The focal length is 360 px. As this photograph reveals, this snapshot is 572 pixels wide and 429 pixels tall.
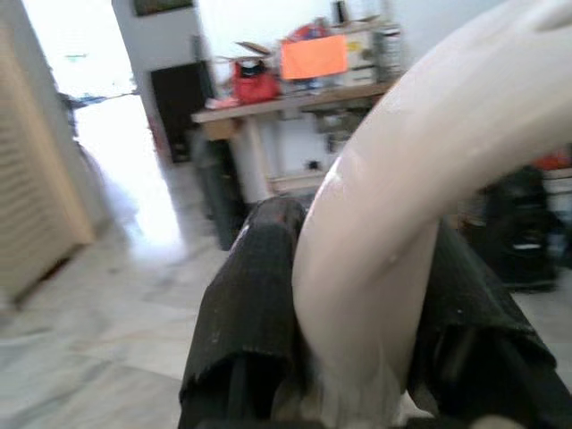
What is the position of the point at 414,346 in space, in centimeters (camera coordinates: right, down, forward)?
(2.1, 2.3, 6.1)

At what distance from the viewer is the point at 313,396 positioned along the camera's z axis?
6.3 centimetres

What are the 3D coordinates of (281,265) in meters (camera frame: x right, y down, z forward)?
(-0.001, 0.009, 0.063)

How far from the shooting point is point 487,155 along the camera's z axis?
58 millimetres

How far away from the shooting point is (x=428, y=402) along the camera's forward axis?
62mm

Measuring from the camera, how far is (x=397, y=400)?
66 millimetres

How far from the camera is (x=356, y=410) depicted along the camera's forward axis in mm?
64

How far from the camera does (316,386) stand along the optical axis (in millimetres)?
62

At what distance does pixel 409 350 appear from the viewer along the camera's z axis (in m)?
0.061

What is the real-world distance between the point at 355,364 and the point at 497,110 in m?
0.046

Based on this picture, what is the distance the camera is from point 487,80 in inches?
2.23

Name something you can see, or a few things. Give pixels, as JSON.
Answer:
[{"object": "handle", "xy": [392, 222]}]
